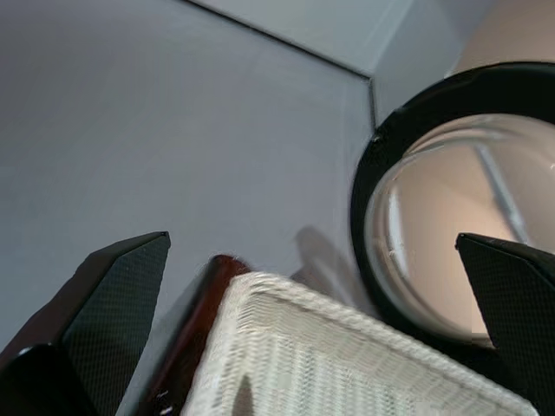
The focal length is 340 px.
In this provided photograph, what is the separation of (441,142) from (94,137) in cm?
79.5

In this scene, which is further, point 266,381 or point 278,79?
point 278,79

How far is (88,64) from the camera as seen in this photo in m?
1.03

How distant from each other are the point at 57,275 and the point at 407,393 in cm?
57.0

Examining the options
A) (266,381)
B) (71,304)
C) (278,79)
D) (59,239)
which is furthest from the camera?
(278,79)

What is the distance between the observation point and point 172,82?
3.701 ft

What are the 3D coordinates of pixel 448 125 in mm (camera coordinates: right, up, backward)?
(208, 103, -407)

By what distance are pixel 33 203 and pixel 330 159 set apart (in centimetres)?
85.4

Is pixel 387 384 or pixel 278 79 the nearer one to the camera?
pixel 387 384

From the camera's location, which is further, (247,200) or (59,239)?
(247,200)

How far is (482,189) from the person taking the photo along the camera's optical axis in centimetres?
38.0

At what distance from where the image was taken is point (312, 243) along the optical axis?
0.89m

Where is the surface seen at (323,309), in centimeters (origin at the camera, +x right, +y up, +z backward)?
(4.1, -8.6, -29.5)

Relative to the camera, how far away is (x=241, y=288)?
11.05 inches

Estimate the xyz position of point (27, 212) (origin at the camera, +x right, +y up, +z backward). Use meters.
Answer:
(-0.475, -0.004, -0.639)

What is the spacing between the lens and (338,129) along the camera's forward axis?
1311 mm

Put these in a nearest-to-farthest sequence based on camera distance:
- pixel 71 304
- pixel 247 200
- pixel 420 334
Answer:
pixel 71 304
pixel 420 334
pixel 247 200

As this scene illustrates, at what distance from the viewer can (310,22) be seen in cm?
159.4

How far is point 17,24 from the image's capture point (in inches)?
41.09

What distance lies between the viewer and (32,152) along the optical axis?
0.74m

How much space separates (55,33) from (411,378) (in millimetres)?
1352

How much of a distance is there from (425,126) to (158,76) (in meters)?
0.96
